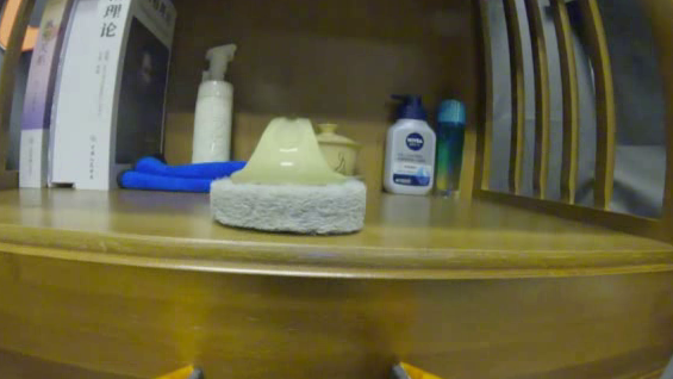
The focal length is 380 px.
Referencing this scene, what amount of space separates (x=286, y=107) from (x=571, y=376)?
47.7 cm

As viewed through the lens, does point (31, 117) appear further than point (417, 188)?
No

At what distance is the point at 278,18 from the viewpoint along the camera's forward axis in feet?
1.654

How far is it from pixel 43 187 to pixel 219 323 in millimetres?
288

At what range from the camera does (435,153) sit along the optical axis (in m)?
0.521

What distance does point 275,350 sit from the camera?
0.129 meters

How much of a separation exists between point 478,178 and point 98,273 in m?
0.495

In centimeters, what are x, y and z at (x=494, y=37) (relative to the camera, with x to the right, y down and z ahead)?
(23.6, -26.0, 48.8)

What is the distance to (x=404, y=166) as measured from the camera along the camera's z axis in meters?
0.493

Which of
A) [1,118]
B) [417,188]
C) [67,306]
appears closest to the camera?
[67,306]

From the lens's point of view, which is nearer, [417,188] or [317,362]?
[317,362]

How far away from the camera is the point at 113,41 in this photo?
0.963ft

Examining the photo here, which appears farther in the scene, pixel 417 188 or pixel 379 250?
pixel 417 188

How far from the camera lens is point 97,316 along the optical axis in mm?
118

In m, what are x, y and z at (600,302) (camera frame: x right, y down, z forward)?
(0.136, 0.060, 0.151)

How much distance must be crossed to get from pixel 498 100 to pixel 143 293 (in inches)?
19.80

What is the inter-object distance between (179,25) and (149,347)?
52.1 centimetres

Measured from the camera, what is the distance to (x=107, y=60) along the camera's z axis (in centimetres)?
29.4

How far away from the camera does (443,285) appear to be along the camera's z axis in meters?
0.136

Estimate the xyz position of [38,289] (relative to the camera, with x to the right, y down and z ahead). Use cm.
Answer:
(-11.9, 4.3, 11.4)

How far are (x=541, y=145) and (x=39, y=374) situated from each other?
0.467 metres

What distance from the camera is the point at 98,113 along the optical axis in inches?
11.65

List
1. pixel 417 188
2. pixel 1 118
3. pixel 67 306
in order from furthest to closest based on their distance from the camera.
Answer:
pixel 417 188
pixel 1 118
pixel 67 306
